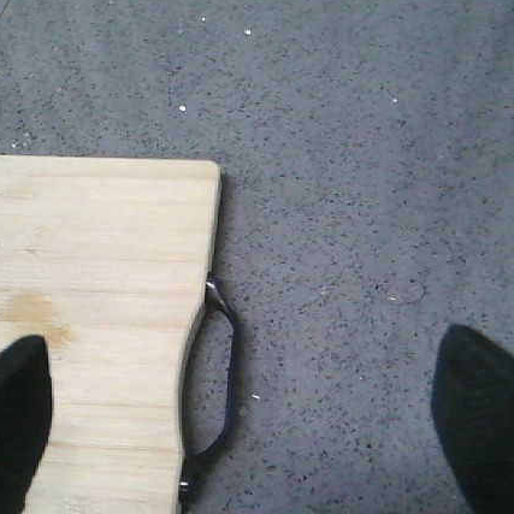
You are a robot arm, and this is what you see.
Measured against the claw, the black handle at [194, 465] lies left.
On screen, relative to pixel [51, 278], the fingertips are lower.
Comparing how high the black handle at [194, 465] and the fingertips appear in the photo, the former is lower.
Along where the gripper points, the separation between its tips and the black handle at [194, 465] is 11.0 cm.
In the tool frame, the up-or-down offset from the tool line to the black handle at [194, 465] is 12.8 cm down.
